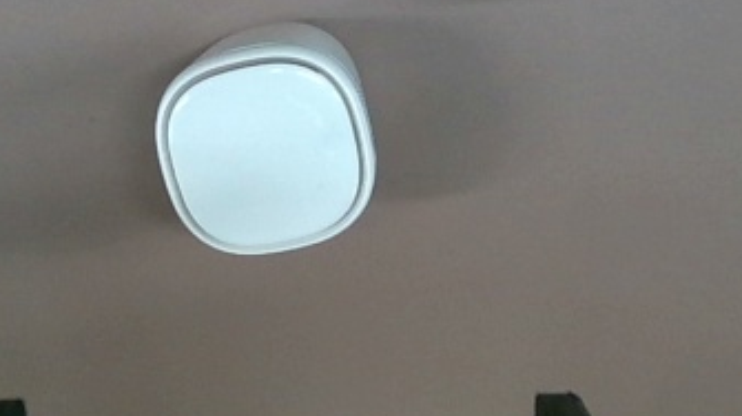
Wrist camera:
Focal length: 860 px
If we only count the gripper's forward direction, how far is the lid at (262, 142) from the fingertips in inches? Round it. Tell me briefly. Roughly 15 inches ahead of the tips.
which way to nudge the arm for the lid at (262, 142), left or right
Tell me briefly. That's left.
